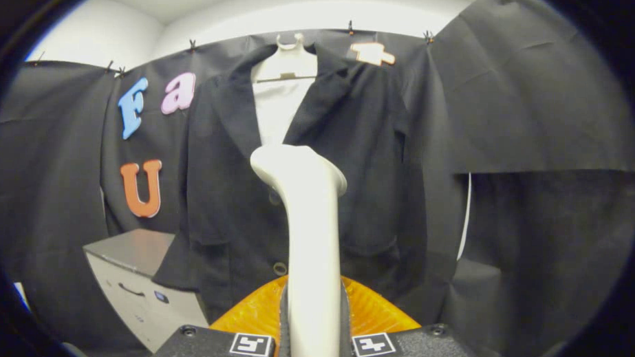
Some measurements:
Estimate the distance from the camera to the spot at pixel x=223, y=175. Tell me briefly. Estimated at 13.7 inches.
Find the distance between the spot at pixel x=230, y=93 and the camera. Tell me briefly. 14.2 inches from the camera.
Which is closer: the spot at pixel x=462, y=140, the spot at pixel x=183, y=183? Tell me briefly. The spot at pixel x=183, y=183, it seems.
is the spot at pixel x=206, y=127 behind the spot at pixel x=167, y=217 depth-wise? no
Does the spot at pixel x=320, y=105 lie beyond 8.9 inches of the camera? yes
